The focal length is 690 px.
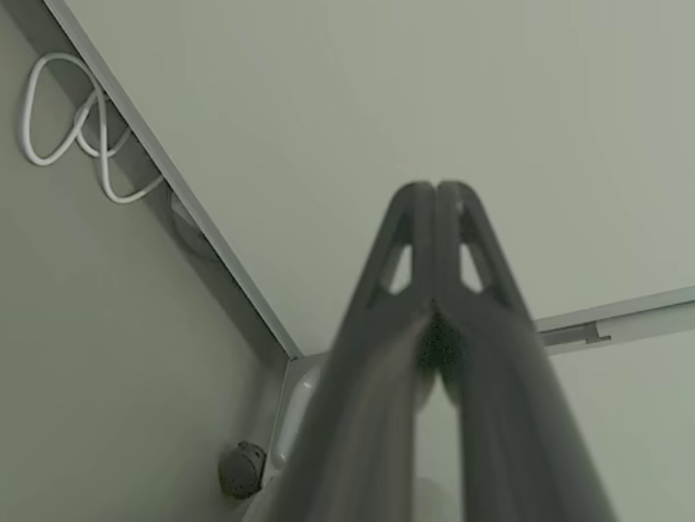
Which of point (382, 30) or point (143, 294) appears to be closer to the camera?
point (382, 30)

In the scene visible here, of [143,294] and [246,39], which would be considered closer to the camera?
[246,39]

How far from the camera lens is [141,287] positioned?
0.88m

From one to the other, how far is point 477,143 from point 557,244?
0.591ft

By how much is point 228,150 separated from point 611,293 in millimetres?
519

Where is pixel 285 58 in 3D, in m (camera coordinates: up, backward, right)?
(0.218, -0.725, -0.066)

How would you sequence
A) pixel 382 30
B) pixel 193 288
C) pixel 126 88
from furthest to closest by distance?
1. pixel 193 288
2. pixel 126 88
3. pixel 382 30

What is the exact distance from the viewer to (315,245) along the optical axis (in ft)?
2.94

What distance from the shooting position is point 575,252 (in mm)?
839

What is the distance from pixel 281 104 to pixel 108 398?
0.37 m

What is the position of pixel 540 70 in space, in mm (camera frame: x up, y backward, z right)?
(200, -683, 204)

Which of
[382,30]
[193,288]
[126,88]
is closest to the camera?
[382,30]

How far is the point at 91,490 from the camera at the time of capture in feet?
2.48

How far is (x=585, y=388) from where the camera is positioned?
987 millimetres

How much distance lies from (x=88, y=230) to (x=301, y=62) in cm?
30.9

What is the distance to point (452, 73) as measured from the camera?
70.2 centimetres

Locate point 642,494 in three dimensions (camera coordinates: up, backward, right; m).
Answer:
(-0.395, -1.152, 0.498)

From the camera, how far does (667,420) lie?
101.6 centimetres

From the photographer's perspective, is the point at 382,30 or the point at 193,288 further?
the point at 193,288

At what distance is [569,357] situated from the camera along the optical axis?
94.8 centimetres

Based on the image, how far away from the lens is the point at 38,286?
29.18 inches

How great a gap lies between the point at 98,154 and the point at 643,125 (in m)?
0.64

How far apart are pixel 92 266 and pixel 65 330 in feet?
0.27
